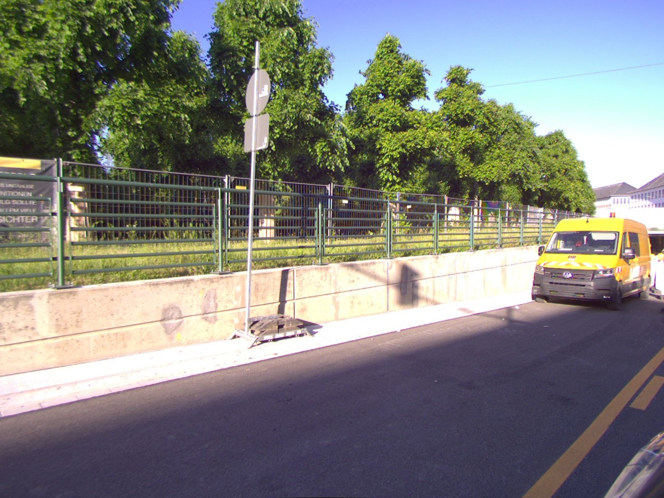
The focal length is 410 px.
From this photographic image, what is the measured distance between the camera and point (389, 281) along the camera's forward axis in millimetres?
8575

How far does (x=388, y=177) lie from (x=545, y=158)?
67.1 feet

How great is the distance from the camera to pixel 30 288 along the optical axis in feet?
15.7

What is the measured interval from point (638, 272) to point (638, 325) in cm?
486

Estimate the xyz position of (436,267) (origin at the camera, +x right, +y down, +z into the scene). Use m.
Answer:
(2.47, 0.43, 9.84)

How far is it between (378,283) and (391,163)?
492 inches

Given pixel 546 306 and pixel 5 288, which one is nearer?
pixel 5 288

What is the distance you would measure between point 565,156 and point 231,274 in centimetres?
4156

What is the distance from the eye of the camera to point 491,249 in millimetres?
11914

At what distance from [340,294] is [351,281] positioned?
0.35m

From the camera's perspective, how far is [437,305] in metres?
9.47

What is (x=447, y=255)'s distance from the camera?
33.4 ft

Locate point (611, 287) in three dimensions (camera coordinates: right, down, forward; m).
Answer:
(7.00, 0.93, 10.51)

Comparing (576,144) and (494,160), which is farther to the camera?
(576,144)

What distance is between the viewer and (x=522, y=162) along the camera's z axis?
2790 cm

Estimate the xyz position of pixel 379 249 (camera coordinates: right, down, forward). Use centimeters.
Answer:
(116, 1, 1009)

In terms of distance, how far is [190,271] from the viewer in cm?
637

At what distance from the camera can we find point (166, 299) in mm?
5283

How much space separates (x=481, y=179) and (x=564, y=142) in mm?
16828

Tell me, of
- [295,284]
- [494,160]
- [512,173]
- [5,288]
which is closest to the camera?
[5,288]

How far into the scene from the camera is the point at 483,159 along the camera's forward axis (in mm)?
26436

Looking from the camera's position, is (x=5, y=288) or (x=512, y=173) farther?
(x=512, y=173)

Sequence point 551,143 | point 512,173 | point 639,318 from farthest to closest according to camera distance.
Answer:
point 551,143 > point 512,173 > point 639,318
